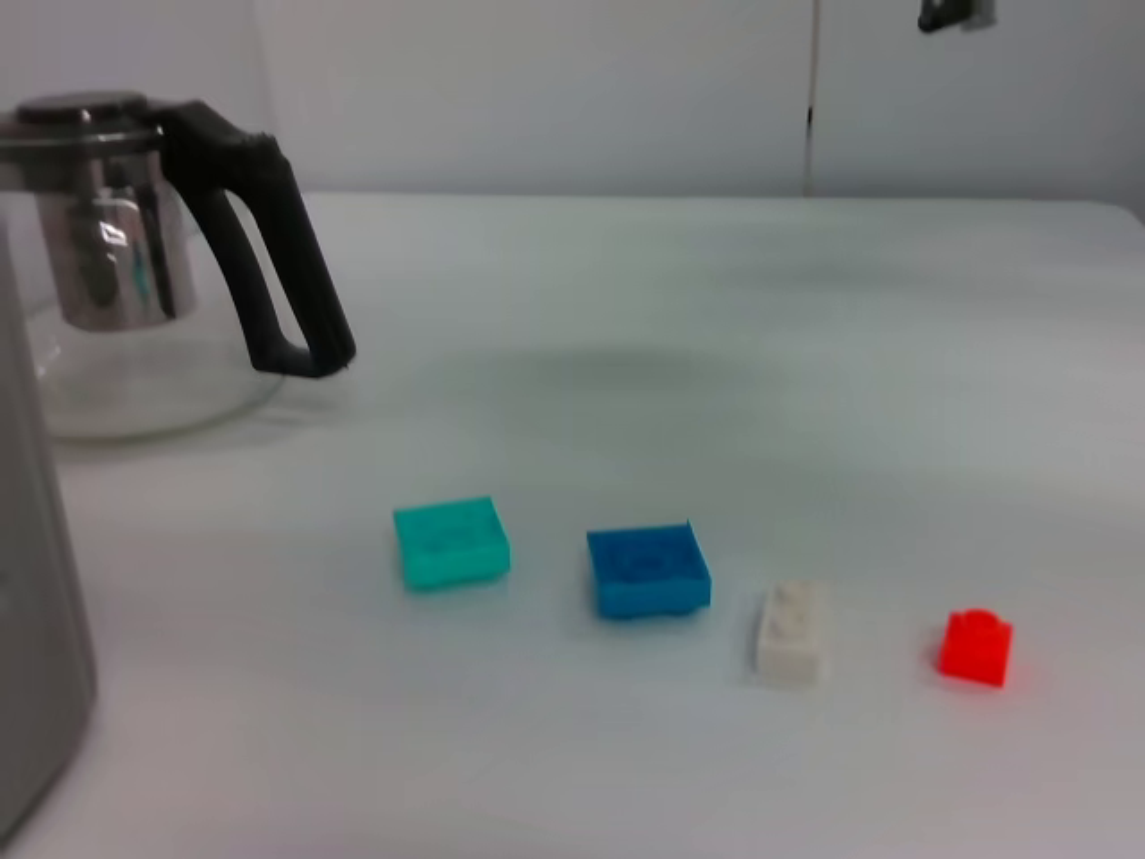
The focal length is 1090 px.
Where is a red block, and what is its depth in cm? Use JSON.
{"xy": [975, 645], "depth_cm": 27.7}
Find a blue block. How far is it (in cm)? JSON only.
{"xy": [648, 569], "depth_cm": 30.9}
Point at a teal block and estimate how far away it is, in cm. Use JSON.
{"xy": [451, 539], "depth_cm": 32.8}
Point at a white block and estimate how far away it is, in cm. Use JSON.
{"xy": [788, 632], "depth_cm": 28.4}
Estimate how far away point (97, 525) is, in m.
0.372
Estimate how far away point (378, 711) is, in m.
0.277
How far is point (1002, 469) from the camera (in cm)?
38.3
